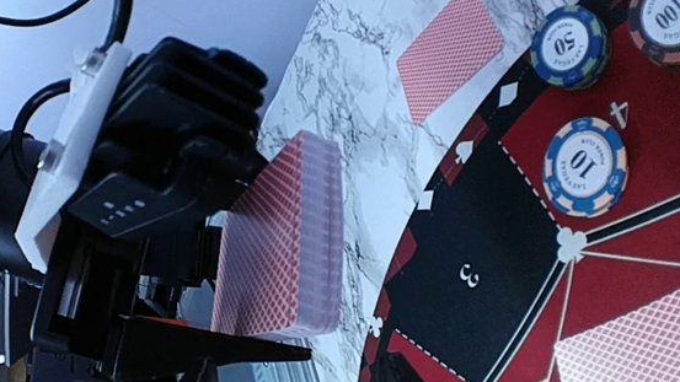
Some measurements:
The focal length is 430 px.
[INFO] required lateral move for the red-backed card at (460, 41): right
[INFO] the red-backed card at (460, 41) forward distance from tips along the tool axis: 197 mm
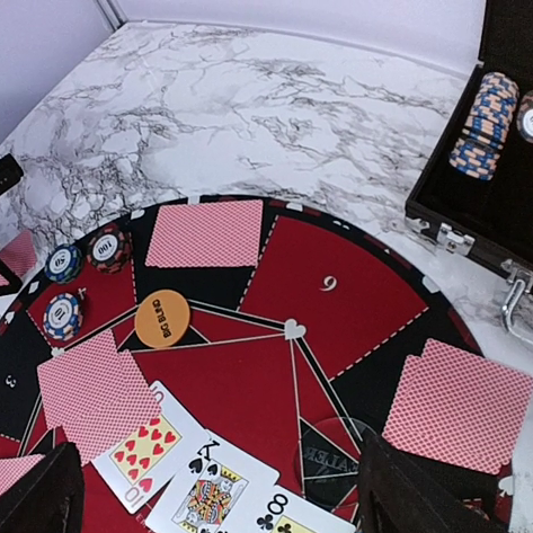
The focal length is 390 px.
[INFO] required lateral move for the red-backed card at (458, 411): right
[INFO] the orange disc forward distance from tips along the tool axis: 200 mm
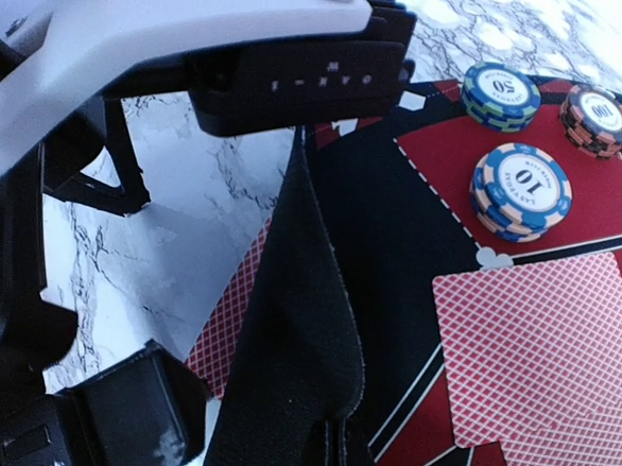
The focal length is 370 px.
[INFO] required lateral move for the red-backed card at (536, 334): right
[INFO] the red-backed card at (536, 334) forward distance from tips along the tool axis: 32 mm
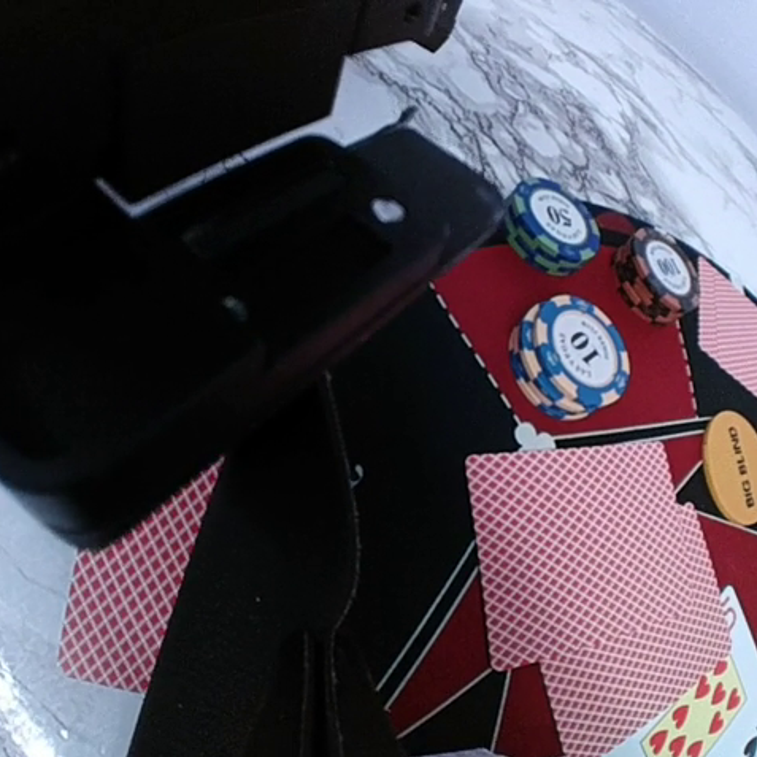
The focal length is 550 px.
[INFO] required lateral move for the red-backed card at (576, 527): right
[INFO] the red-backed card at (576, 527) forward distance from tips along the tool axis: 54 mm
